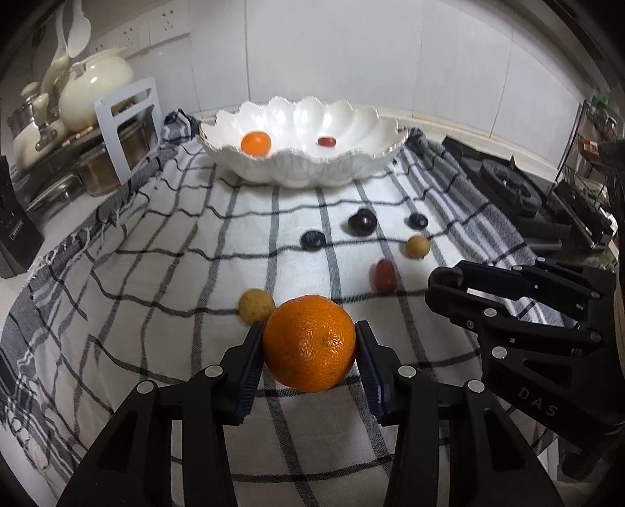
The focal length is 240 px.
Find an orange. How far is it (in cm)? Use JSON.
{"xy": [309, 337], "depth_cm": 9.5}
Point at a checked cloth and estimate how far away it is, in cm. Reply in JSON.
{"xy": [135, 300], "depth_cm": 17.4}
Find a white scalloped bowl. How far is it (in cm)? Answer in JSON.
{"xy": [370, 141], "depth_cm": 34.1}
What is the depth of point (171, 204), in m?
0.262
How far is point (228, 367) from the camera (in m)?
0.080
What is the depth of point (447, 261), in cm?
21.0
